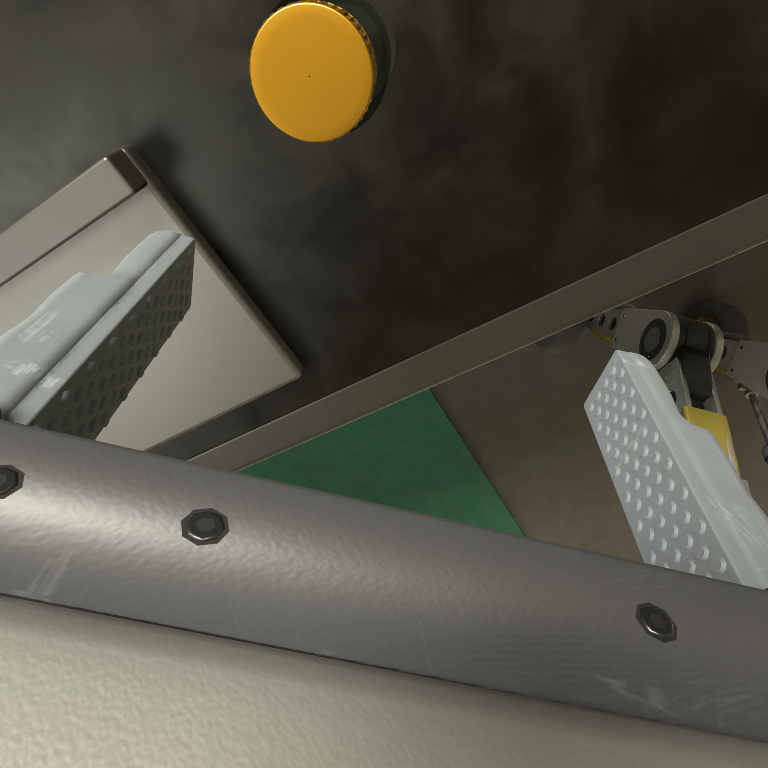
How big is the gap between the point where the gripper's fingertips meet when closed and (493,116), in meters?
0.317

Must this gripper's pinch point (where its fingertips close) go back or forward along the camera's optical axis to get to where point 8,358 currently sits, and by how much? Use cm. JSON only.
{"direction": "back", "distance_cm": 6.3}

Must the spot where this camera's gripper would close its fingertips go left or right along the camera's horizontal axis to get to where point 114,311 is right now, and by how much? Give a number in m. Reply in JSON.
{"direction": "left", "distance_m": 0.056}

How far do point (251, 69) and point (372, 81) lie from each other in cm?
5.7

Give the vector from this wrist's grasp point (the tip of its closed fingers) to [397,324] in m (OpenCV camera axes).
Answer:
(0.007, -0.038, 0.354)

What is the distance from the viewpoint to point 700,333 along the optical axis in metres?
0.898

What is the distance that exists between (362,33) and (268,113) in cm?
5.8

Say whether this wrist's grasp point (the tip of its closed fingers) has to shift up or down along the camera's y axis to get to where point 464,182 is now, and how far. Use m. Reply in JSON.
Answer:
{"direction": "up", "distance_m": 0.137}

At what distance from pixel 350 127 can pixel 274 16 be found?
5.7cm

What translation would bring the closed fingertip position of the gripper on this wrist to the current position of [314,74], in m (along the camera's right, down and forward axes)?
(-0.038, -0.131, 0.119)

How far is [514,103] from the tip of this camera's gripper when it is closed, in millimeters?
320

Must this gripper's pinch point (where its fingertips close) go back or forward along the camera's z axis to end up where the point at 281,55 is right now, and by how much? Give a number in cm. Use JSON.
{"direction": "forward", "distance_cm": 11.5}

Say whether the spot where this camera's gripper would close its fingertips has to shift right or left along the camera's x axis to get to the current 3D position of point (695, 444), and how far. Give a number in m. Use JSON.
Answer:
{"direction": "right", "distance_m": 0.060}

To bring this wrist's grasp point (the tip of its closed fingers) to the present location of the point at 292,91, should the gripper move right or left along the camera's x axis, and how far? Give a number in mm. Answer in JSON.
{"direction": "left", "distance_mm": 49}

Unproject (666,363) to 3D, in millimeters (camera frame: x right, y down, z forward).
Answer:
(448, -32, 907)

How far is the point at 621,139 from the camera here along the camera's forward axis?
0.410 meters

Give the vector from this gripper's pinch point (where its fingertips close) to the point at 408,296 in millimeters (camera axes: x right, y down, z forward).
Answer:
(16, -60, 338)

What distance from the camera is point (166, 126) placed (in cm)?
42.1

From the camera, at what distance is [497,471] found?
1745 mm

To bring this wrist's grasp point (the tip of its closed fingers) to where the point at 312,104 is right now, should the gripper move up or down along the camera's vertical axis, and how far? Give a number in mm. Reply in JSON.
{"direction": "up", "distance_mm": 121}
